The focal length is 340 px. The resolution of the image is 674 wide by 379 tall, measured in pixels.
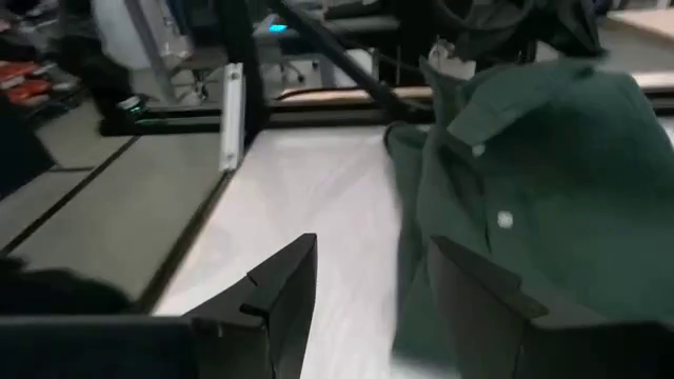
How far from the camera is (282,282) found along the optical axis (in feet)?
0.23

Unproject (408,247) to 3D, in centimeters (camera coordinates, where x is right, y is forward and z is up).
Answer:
(6.4, 31.0, -5.2)

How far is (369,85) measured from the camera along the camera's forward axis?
48.3 cm

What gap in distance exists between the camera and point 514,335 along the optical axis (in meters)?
0.06

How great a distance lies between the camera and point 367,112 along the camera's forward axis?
0.53 metres

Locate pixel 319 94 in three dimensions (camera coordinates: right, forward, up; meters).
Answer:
(-0.030, 0.556, 0.158)

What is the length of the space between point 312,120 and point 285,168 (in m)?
0.12

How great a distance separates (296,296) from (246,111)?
19.09 inches

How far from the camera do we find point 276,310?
63 millimetres

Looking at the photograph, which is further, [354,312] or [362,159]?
[362,159]

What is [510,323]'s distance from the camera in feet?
0.20

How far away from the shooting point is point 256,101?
51.7 cm

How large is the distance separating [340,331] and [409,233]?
111 millimetres

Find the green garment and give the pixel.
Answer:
(527,180)

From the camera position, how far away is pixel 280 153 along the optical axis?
0.49m

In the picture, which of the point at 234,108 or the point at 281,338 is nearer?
the point at 281,338

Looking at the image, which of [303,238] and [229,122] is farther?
[229,122]

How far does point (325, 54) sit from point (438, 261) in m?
0.42
